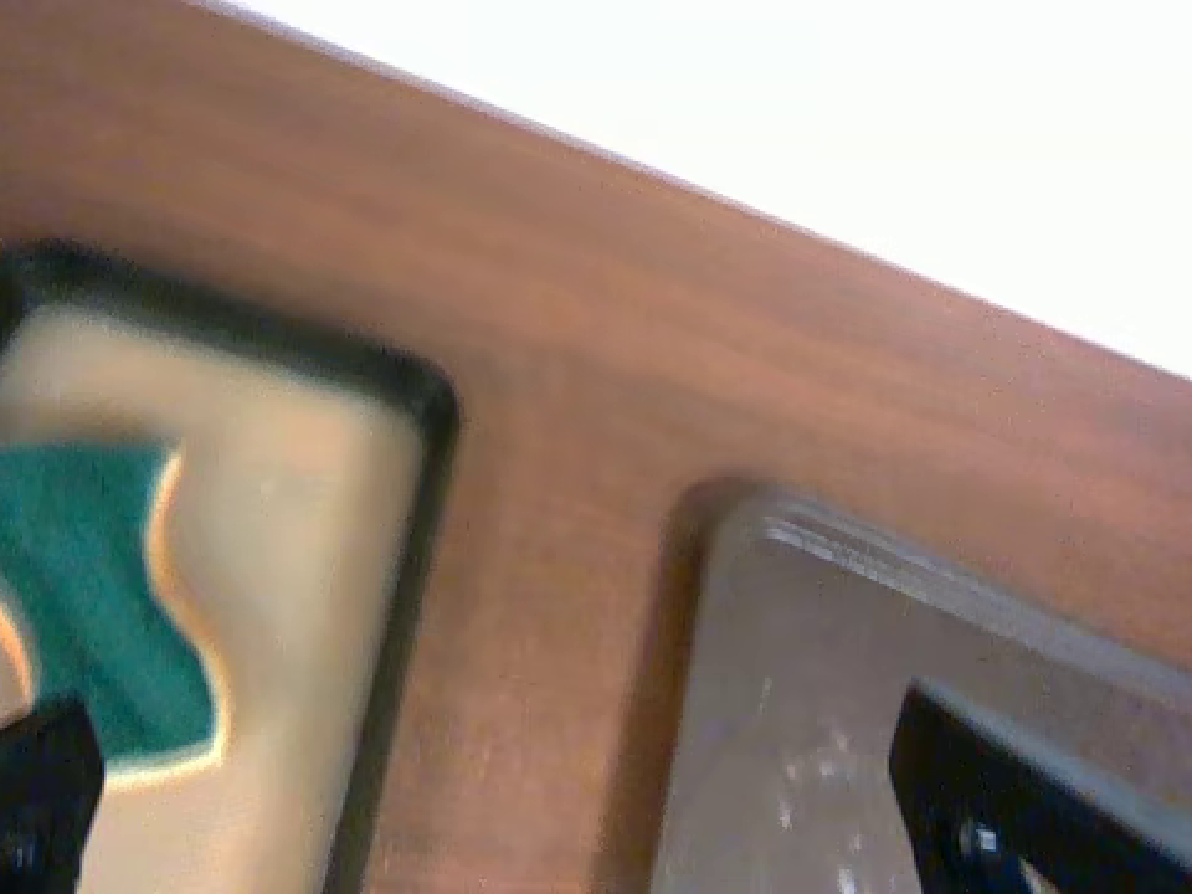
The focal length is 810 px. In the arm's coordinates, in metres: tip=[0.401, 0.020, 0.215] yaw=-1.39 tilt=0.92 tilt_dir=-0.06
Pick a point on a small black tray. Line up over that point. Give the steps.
Small black tray: pixel (430, 478)
Spot straight below the gripper: (312, 789)
Gap right in the picture ≈ 0.037 m
Gap up in the picture ≈ 0.122 m
Picture right, in the arm's axes = (cos(yaw), sin(yaw)) = (cos(-1.39), sin(-1.39)) = (0.180, -0.984)
Picture up, in the arm's axes = (-sin(yaw), cos(yaw)) = (0.984, 0.180)
Move = gap right × picture right + gap up × picture up = 0.037 × (0.180, -0.984) + 0.122 × (0.984, 0.180) = (0.127, -0.014) m
New position = tip + move = (0.401, 0.020) + (0.127, -0.014) = (0.528, 0.006) m
Distance to move = √(0.127² + (-0.014)²) = 0.128 m
Lined up already (within 0.02 m)? 0.128 ≥ 0.02, so no
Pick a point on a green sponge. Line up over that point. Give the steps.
Green sponge: pixel (90, 597)
Spot straight below the gripper: (312, 789)
Gap right in the picture ≈ -0.080 m
Gap up in the picture ≈ 0.055 m
Picture right, in the arm's axes = (cos(yaw), sin(yaw)) = (cos(-1.39), sin(-1.39)) = (0.180, -0.984)
Picture up, in the arm's axes = (-sin(yaw), cos(yaw)) = (0.984, 0.180)
Move = gap right × picture right + gap up × picture up = -0.080 × (0.180, -0.984) + 0.055 × (0.984, 0.180) = (0.040, 0.089) m
New position = tip + move = (0.401, 0.020) + (0.040, 0.089) = (0.441, 0.109) m
Distance to move = √(0.040² + 0.089²) = 0.098 m
Lined up already (within 0.02 m)? 0.098 ≥ 0.02, so no
